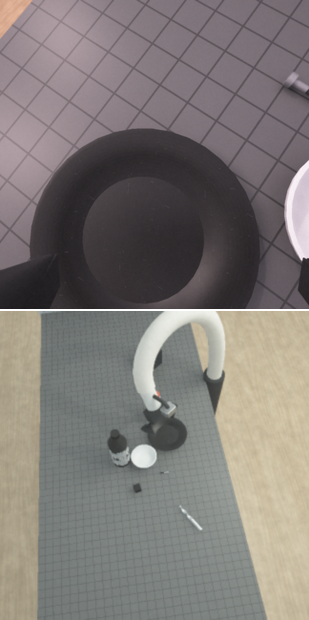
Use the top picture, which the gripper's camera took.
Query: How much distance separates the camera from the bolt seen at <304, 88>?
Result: Estimated at 194 millimeters.
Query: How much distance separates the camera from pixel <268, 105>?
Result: Estimated at 201 millimeters.
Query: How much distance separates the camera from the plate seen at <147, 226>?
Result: Estimated at 184 millimeters.
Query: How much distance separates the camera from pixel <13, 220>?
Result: Estimated at 193 millimeters.
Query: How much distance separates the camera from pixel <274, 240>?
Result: Estimated at 184 millimeters.
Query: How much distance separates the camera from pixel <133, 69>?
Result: Estimated at 211 millimeters.
